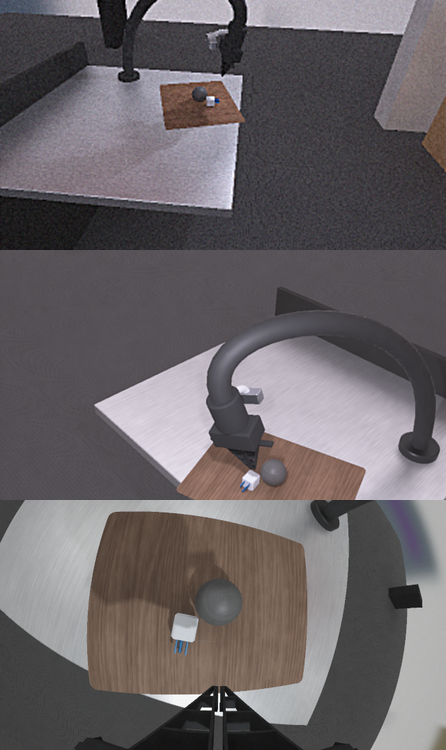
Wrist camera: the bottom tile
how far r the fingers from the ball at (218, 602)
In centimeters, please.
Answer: 8.6
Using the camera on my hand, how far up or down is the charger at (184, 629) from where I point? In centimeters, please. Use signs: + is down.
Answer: -3.2
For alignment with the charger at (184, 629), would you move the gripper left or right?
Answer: left
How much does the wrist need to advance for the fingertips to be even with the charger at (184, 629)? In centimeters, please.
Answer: 7.0
